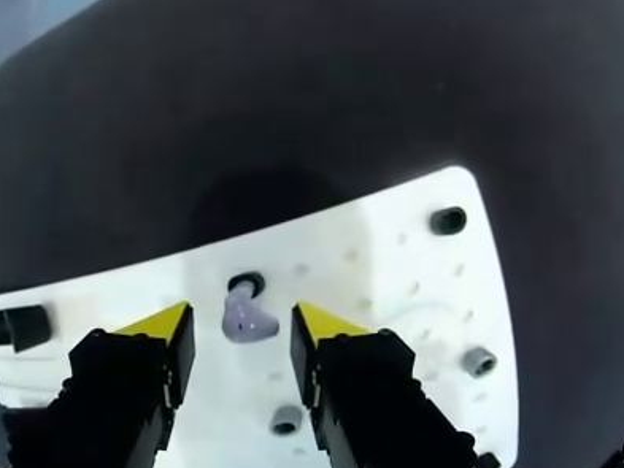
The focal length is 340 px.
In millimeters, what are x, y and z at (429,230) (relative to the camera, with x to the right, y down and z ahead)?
(46, 0, 125)

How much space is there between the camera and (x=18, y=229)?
0.144 m

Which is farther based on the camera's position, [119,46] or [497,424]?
[119,46]

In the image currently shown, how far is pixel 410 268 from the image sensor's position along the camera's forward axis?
12.5 cm

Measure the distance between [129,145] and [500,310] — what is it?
7.25 inches

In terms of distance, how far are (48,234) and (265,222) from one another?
123mm

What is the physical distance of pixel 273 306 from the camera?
127mm

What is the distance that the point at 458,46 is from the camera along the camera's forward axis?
0.439 ft

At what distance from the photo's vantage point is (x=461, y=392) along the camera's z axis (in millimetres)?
121

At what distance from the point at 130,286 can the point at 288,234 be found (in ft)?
0.242

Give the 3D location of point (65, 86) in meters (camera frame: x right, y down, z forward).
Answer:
(-0.146, -0.086, 0.147)

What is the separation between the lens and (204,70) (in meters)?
0.141

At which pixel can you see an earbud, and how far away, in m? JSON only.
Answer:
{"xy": [242, 313], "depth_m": 0.099}

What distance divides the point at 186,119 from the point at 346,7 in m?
0.098

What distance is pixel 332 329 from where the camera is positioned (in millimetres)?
94

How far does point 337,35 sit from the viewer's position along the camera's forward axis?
138 mm

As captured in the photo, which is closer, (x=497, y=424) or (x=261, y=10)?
(x=497, y=424)
